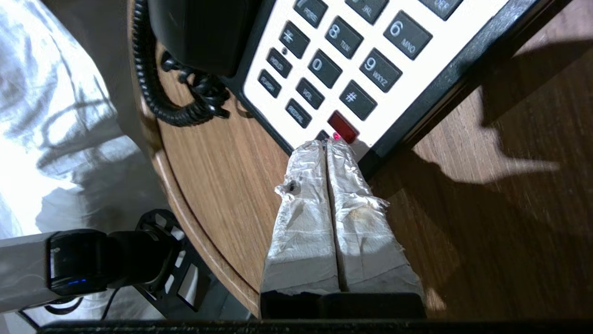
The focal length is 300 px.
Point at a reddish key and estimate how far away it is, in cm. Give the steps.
Location: (343, 127)
Edges: (331, 116), (355, 140)
Size in the image = √((355 − 331)² + (140 − 116)²) = 34 px
Physical size ≈ 1.5 cm
Depth = focal length × physical size ÷ size in the image = 300 × 1.5 ÷ 34 = 13.2 cm
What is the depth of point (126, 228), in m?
0.610
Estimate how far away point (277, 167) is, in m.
0.196
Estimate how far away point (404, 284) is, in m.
0.071
